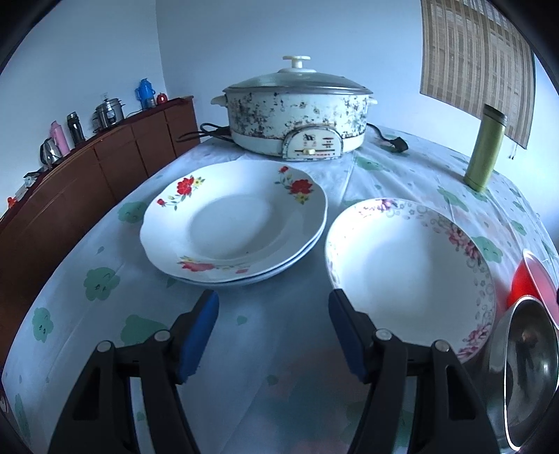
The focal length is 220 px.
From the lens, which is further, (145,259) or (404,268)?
(145,259)

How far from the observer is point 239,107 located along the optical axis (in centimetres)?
29.6

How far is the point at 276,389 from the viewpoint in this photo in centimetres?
11.3

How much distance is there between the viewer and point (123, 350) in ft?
0.210

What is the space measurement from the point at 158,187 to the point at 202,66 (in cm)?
211.1

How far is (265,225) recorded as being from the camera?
0.206 metres

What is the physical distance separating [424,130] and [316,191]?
1722mm

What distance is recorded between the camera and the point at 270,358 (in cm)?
12.9

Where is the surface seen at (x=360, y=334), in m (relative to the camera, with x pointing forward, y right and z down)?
(0.075, 0.035, 0.039)

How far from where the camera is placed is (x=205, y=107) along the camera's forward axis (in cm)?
186.9

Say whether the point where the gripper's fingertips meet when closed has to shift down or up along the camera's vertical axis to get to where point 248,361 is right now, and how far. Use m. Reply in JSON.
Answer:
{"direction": "down", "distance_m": 0.048}

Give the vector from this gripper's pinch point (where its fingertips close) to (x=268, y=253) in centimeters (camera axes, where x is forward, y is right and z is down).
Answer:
(4.2, -0.4, -2.4)

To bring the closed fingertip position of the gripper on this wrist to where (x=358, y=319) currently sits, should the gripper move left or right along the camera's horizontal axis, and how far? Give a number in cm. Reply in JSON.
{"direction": "right", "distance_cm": 3.8}

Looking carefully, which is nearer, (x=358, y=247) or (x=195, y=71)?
(x=358, y=247)

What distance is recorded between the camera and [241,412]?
0.101 metres

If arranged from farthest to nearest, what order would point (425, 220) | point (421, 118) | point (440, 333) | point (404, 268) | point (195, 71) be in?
point (195, 71), point (421, 118), point (425, 220), point (404, 268), point (440, 333)

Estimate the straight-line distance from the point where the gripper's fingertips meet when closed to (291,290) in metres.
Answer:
0.039

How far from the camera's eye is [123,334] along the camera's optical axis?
5.32 inches

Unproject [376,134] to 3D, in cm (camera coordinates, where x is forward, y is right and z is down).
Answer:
(45.6, 26.6, -26.9)

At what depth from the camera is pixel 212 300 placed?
0.106 m

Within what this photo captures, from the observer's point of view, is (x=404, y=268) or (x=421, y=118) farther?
(x=421, y=118)

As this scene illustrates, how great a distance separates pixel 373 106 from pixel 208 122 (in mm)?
1644

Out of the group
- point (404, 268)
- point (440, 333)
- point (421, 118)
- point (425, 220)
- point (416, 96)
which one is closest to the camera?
point (440, 333)

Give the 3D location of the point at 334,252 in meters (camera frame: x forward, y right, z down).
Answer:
(0.165, 0.048, 0.010)

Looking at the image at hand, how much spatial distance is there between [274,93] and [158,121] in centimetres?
192.9

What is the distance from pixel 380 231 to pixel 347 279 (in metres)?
0.071

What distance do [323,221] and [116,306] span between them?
20.3 cm
